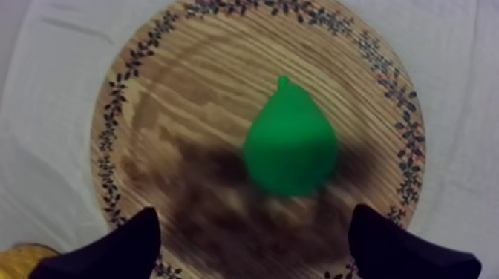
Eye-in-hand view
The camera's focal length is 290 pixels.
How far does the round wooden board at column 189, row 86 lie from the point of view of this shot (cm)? 25.4
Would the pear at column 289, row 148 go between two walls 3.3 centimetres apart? no
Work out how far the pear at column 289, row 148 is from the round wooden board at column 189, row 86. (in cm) 11.7
